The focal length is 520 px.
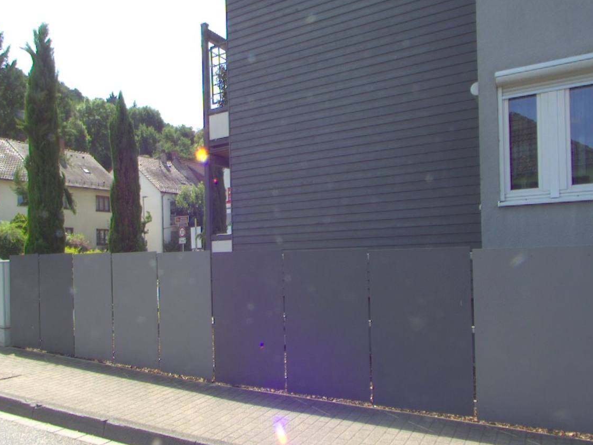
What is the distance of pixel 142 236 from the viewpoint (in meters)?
11.8

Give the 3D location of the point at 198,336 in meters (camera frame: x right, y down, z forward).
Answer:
(-1.12, 1.25, 5.81)

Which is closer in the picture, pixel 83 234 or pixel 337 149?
pixel 337 149

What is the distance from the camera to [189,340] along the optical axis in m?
5.89

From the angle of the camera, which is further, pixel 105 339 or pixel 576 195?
pixel 105 339

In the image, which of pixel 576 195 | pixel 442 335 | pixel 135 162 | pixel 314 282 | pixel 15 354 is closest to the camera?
pixel 442 335

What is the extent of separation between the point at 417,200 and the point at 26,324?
6274 millimetres

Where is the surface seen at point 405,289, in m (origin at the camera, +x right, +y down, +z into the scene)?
(0.98, 0.59, 4.86)

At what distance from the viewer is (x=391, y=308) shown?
489 centimetres

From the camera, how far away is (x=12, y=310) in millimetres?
7881

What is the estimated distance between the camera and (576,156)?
6.33 metres

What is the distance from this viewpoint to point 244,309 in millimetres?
5578

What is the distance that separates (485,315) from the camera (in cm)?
460

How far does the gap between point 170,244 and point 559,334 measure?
155 ft

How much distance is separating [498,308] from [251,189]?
5.60 meters

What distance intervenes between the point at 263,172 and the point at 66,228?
398 centimetres

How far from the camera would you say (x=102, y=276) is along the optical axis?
676cm

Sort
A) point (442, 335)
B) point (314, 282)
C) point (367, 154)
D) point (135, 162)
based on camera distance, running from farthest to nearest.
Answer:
point (135, 162)
point (367, 154)
point (314, 282)
point (442, 335)

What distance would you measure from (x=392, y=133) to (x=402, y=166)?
52cm

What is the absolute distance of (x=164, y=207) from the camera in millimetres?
50518

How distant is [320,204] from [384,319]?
4.02 m

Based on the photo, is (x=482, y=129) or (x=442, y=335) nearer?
(x=442, y=335)

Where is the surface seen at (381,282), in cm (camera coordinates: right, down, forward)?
(77, 54, 497)
